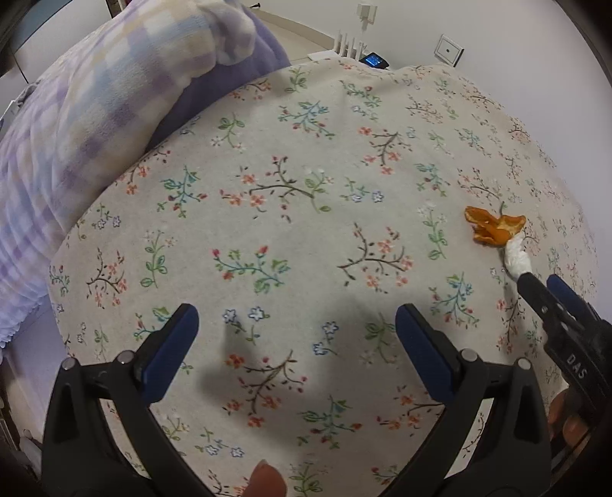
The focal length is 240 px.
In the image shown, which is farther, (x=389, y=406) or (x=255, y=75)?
(x=255, y=75)

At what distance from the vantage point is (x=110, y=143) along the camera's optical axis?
129 millimetres

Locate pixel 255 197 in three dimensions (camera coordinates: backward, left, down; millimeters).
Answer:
(-169, 30, -32)

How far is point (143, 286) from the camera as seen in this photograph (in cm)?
14.4

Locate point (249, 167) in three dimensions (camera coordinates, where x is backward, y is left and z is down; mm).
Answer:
(-176, 36, -57)

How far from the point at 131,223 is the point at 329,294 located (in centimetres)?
16.4

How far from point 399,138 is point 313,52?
1.075 meters

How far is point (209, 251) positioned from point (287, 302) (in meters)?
0.064

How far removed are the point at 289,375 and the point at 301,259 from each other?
76 mm

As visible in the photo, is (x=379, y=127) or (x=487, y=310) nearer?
(x=487, y=310)

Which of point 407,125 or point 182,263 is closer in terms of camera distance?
point 182,263

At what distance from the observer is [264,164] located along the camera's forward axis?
176 millimetres

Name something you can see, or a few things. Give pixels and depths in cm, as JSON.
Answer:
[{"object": "peel", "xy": [493, 229], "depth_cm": 15.0}]

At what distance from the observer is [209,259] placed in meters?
0.153

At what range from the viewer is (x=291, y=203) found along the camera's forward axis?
0.545ft

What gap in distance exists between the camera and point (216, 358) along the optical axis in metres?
0.130

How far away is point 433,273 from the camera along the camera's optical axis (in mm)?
151

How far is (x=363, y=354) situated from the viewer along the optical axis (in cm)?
13.3
